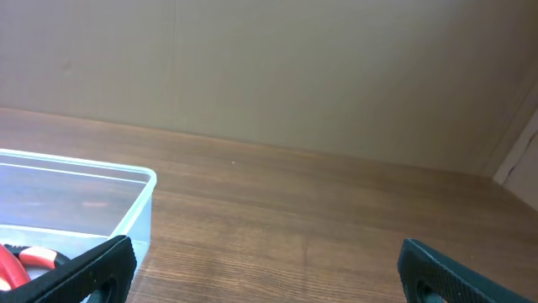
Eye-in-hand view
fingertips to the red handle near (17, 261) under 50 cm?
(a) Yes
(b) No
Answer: a
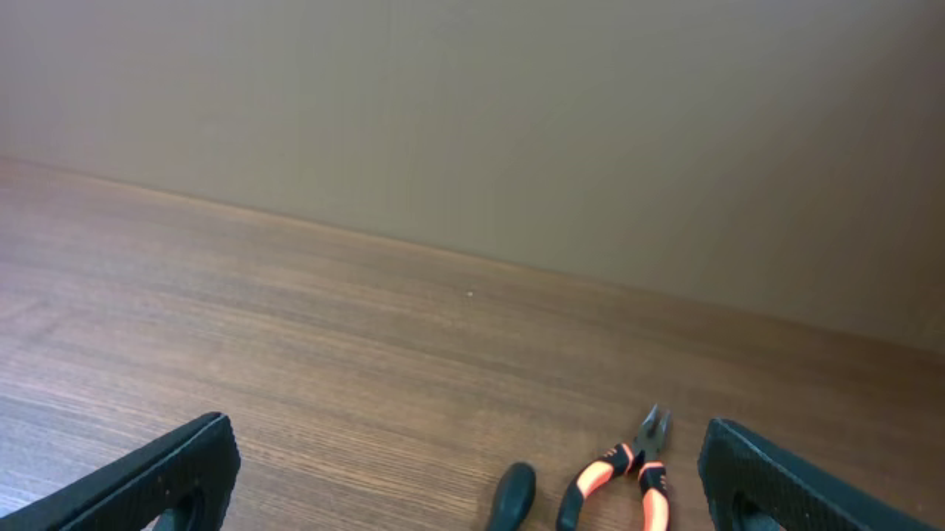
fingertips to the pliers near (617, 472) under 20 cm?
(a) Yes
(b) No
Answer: b
